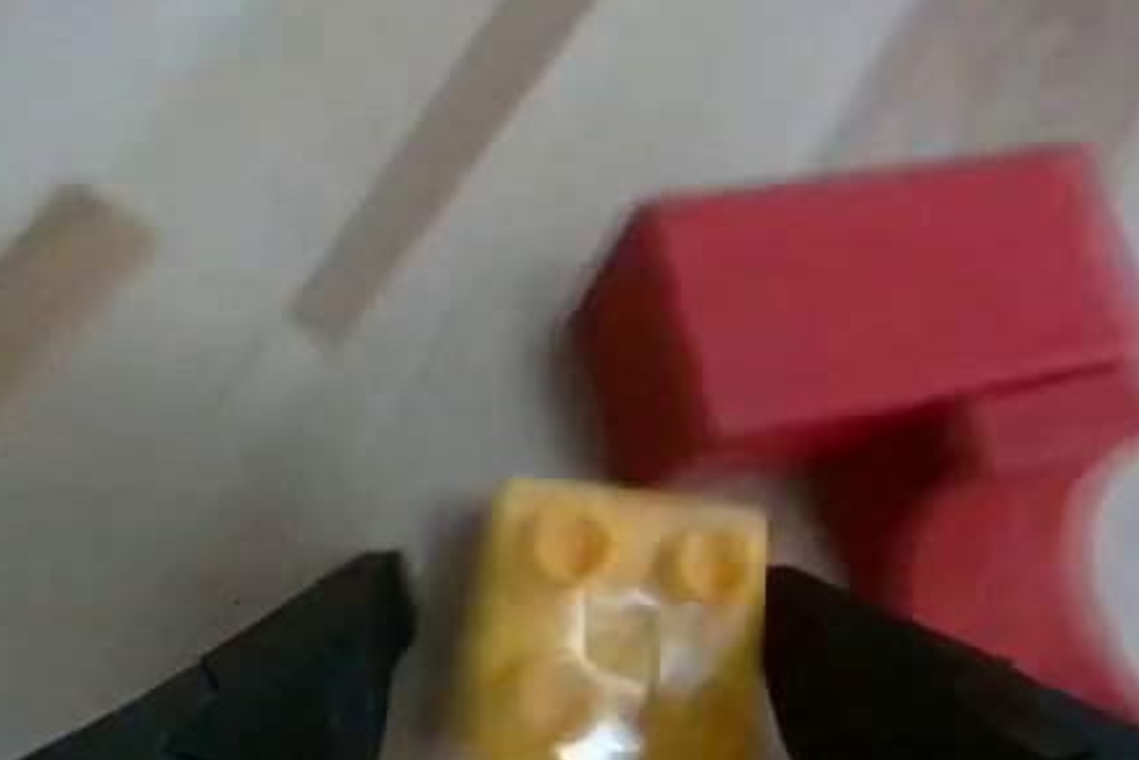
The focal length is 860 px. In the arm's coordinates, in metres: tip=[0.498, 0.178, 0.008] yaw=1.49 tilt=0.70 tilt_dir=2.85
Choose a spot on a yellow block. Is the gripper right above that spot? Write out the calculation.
Yellow block: pixel (614, 629)
Spot straight below the gripper: (587, 599)
Offset right in the image: about -0.002 m
Offset up in the image: about -0.005 m
Image right, in the arm's axes = (cos(yaw), sin(yaw)) = (cos(1.49), sin(1.49)) = (0.081, 0.997)
Image up, in the arm's axes = (-sin(yaw), cos(yaw)) = (-0.997, 0.081)
Move = offset right * image right + offset up * image up = -0.002 * (0.081, 0.997) + (-0.005) * (-0.997, 0.081) = (0.005, -0.002) m
Goal = tip + move = (0.498, 0.178) + (0.005, -0.002) = (0.503, 0.176) m
Length of the move = sqrt(0.005^2 + (-0.002)^2) = 0.005 m
Lined up (within 0.02 m)? 0.005 < 0.02, so yes
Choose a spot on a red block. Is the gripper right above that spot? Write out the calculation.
Red block: pixel (866, 301)
Spot straight below the gripper: (587, 599)
Offset right in the image: about 0.027 m
Offset up in the image: about 0.030 m
Image right, in the arm's axes = (cos(yaw), sin(yaw)) = (cos(1.49), sin(1.49)) = (0.081, 0.997)
Image up, in the arm's axes = (-sin(yaw), cos(yaw)) = (-0.997, 0.081)
Move = offset right * image right + offset up * image up = 0.027 * (0.081, 0.997) + 0.030 * (-0.997, 0.081) = (-0.028, 0.029) m
Goal = tip + move = (0.498, 0.178) + (-0.028, 0.029) = (0.470, 0.207) m
Length of the move = sqrt((-0.028)^2 + 0.029^2) = 0.040 m
Lined up (within 0.02 m)? 0.040 >= 0.02, so no
